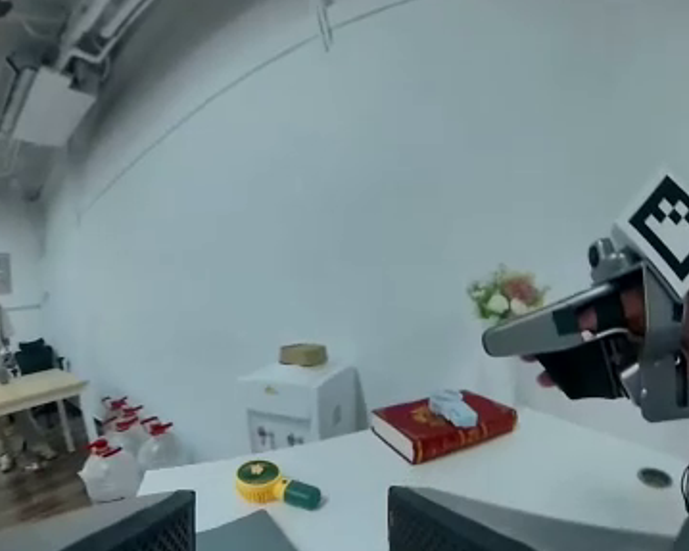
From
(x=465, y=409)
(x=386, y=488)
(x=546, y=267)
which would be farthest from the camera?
(x=546, y=267)

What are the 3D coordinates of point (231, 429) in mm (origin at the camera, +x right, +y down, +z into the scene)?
(-570, 774, 1264)

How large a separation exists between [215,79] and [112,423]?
6.596 feet

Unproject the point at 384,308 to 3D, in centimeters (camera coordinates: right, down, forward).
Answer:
(13.6, 10.7, 98.2)

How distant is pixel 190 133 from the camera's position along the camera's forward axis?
1.428 m

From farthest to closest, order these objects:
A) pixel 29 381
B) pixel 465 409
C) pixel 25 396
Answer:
pixel 29 381 → pixel 25 396 → pixel 465 409

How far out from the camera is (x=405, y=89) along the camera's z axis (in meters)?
0.977

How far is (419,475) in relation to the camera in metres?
0.422

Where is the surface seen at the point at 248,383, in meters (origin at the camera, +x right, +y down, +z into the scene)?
(-0.298, 0.331, 0.828)

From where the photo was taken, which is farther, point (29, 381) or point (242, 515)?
point (29, 381)

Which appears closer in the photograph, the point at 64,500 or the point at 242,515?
the point at 242,515

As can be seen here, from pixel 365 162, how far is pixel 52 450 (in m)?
3.188

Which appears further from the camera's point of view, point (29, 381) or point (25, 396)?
point (29, 381)

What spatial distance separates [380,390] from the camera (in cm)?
97.3

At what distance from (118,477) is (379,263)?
1.524 metres

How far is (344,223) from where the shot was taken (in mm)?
1054

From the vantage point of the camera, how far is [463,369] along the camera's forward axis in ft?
2.847

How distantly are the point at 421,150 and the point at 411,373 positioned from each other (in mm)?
727

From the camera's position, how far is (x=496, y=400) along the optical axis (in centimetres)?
64.1

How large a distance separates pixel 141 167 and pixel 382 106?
5.179ft

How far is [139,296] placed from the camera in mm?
1625

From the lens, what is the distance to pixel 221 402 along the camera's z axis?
129.3 cm

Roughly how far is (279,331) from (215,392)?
1.836 ft
